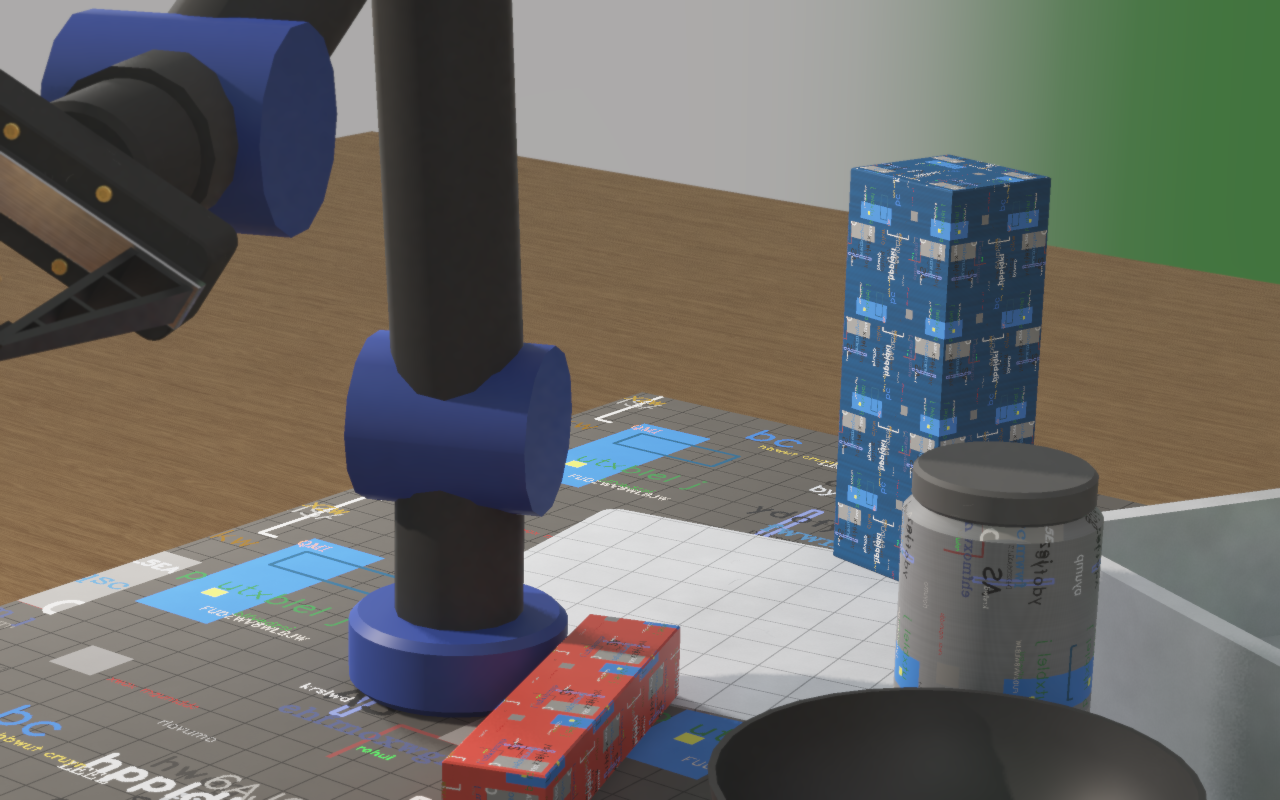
sensor-to-box at column 933, row 331 distance - 1.41m
3D dist the jar at column 1000, row 572 to point column 951, row 231 - 0.29m
depth gap point column 171, row 497 vs the jar at column 1000, row 572 - 3.30m
